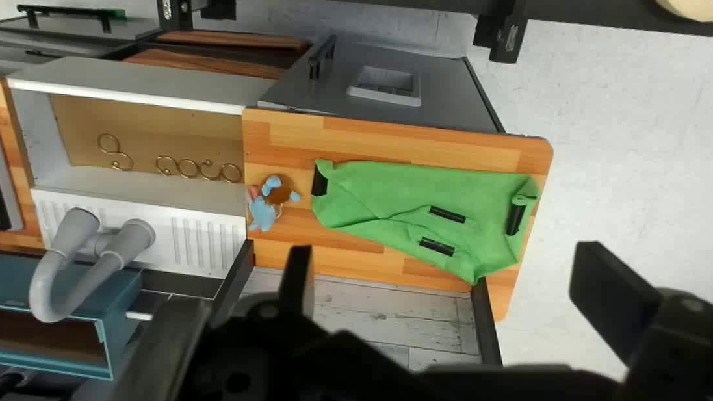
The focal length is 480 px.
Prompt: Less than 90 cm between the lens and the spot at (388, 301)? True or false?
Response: true

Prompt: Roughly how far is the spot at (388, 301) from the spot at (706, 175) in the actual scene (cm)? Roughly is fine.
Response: around 91 cm

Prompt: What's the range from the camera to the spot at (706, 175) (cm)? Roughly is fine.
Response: around 110 cm

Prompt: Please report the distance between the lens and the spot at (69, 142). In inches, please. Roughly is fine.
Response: around 31 in

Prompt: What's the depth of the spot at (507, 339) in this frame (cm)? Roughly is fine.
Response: around 143 cm

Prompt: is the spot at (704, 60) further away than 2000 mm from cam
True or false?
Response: false

